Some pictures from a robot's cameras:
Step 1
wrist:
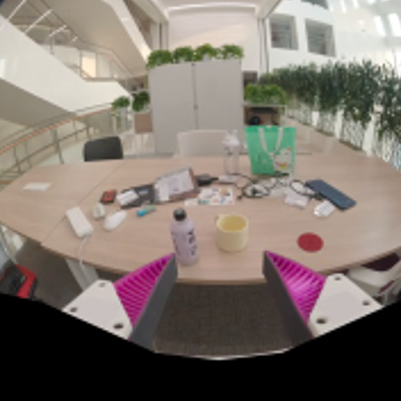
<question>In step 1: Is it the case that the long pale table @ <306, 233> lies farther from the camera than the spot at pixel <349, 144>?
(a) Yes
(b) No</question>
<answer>b</answer>
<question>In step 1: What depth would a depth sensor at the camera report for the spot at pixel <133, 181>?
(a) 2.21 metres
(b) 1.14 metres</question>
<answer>b</answer>
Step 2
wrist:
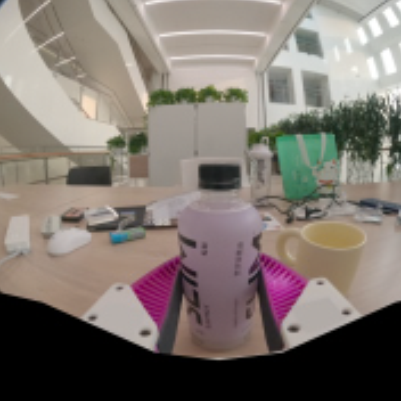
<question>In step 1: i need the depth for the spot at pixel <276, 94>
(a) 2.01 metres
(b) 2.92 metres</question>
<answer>b</answer>
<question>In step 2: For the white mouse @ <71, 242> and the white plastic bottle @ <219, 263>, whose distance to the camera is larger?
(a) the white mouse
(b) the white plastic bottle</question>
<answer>a</answer>
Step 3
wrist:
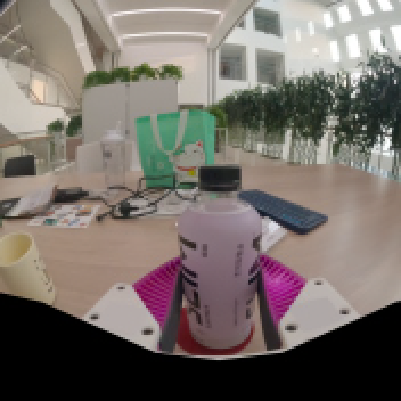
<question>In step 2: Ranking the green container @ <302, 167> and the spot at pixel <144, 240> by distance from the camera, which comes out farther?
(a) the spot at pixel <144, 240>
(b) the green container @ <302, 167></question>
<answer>b</answer>
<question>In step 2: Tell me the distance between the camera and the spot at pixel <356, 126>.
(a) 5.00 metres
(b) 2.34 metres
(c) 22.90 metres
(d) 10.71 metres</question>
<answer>b</answer>
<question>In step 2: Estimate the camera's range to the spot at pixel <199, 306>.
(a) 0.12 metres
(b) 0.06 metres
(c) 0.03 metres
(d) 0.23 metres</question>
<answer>a</answer>
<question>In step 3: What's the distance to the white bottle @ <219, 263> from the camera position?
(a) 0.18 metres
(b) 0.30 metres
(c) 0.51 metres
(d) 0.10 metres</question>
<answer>d</answer>
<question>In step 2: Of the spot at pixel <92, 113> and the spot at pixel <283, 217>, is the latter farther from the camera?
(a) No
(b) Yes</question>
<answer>a</answer>
